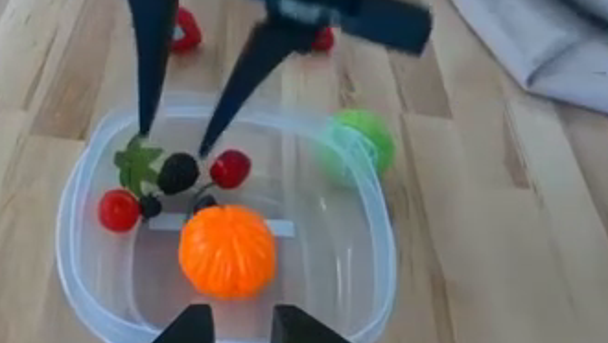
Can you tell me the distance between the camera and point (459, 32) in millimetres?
560

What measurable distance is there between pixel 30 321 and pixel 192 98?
0.642 ft

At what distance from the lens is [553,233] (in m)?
0.420

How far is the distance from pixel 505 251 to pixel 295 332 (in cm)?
33.2

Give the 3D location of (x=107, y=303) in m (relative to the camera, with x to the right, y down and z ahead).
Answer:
(-0.105, 0.070, 0.304)

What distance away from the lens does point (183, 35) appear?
1.473ft

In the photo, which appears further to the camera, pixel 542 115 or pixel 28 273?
pixel 542 115

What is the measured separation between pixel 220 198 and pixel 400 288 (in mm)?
120

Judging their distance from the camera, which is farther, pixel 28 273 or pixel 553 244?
pixel 553 244

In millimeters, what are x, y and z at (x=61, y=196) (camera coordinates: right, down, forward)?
(-145, 14, 342)

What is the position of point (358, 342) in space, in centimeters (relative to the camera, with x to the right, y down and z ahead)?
(2.8, 9.0, 31.9)

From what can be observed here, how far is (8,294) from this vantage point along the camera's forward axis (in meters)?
0.292

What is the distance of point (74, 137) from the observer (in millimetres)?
376

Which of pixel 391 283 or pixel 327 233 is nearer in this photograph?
pixel 391 283

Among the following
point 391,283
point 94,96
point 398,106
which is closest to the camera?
point 391,283

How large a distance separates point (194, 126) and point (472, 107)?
0.219 meters

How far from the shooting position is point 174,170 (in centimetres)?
35.1

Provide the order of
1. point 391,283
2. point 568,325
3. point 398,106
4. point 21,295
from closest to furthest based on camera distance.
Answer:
point 21,295 < point 391,283 < point 568,325 < point 398,106

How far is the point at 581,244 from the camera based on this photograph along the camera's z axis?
418 millimetres

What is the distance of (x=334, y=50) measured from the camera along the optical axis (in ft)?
1.650

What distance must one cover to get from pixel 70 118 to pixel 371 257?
0.705 ft

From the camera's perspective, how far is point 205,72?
0.449 m

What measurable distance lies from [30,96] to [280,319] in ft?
1.159
